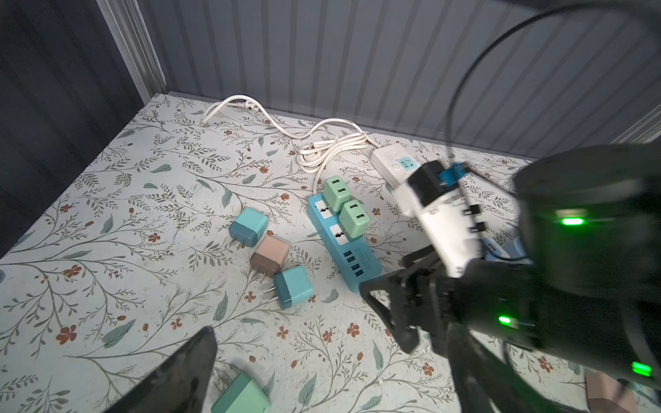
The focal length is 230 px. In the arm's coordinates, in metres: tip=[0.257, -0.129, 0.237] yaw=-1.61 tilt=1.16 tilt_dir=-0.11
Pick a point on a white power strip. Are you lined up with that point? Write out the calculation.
White power strip: pixel (396, 164)
Going straight down, the gripper lands at: (296, 387)
Gap right in the image ≈ 0.173 m
Gap up in the image ≈ 0.347 m
Image right, in the arm's axes = (cos(yaw), sin(yaw)) = (cos(-1.61), sin(-1.61)) = (-0.039, -0.999)
Image up, in the arm's axes = (-sin(yaw), cos(yaw)) = (0.999, -0.039)
Move = gap right × image right + gap up × image up = 0.173 × (-0.039, -0.999) + 0.347 × (0.999, -0.039) = (0.340, -0.186) m
Target = tip + move = (0.257, -0.129) + (0.340, -0.186) = (0.597, -0.315) m
Distance to move = √(0.340² + (-0.186)²) = 0.388 m
Lined up (within 0.02 m)? 0.388 ≥ 0.02, so no
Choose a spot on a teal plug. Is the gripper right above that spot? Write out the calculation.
Teal plug: pixel (294, 290)
Going straight down, the gripper lands at: (296, 387)
Gap right in the image ≈ -0.012 m
Gap up in the image ≈ 0.094 m
Image right, in the arm's axes = (cos(yaw), sin(yaw)) = (cos(-1.61), sin(-1.61)) = (-0.039, -0.999)
Image up, in the arm's axes = (-sin(yaw), cos(yaw)) = (0.999, -0.039)
Move = gap right × image right + gap up × image up = -0.012 × (-0.039, -0.999) + 0.094 × (0.999, -0.039) = (0.094, 0.008) m
Target = tip + move = (0.257, -0.129) + (0.094, 0.008) = (0.351, -0.121) m
Distance to move = √(0.094² + 0.008²) = 0.094 m
Lined up (within 0.02 m)? 0.094 ≥ 0.02, so no
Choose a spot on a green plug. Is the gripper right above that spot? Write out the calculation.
Green plug: pixel (354, 218)
Going straight down, the gripper lands at: (296, 387)
Gap right in the image ≈ 0.061 m
Gap up in the image ≈ 0.174 m
Image right, in the arm's axes = (cos(yaw), sin(yaw)) = (cos(-1.61), sin(-1.61)) = (-0.039, -0.999)
Image up, in the arm's axes = (-sin(yaw), cos(yaw)) = (0.999, -0.039)
Move = gap right × image right + gap up × image up = 0.061 × (-0.039, -0.999) + 0.174 × (0.999, -0.039) = (0.171, -0.068) m
Target = tip + move = (0.257, -0.129) + (0.171, -0.068) = (0.428, -0.197) m
Distance to move = √(0.171² + (-0.068)²) = 0.184 m
Lined up (within 0.02 m)? 0.184 ≥ 0.02, so no
